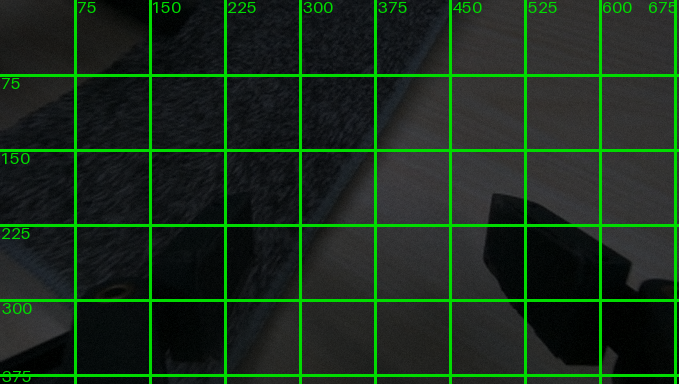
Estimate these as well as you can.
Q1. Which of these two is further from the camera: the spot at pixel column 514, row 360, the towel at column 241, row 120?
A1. towel at column 241, row 120

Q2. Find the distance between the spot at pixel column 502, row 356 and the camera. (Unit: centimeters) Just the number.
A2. 11.3

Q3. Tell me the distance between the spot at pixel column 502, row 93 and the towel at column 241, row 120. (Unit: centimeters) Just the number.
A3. 12.3

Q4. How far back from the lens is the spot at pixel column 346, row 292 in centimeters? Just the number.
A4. 12.5

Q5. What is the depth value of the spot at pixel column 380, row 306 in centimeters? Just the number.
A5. 12.2

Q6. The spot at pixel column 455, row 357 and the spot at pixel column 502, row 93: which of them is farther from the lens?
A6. spot at pixel column 502, row 93

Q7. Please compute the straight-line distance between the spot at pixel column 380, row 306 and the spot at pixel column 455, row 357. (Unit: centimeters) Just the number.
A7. 2.9

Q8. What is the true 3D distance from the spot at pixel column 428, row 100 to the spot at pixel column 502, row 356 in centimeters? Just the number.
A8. 11.2

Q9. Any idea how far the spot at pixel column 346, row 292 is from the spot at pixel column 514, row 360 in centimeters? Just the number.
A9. 5.9

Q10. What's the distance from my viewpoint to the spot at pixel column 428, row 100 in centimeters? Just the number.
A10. 16.6

